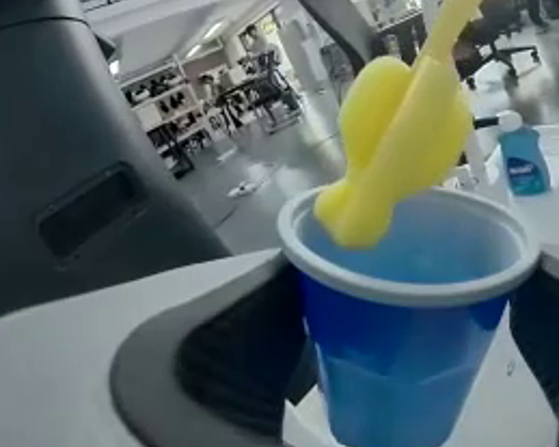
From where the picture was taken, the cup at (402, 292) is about 7.4 cm away.
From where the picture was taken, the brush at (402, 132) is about 7.6 cm away.
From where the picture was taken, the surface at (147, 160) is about 43.3 cm away.
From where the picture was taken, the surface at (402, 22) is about 89.8 cm away.
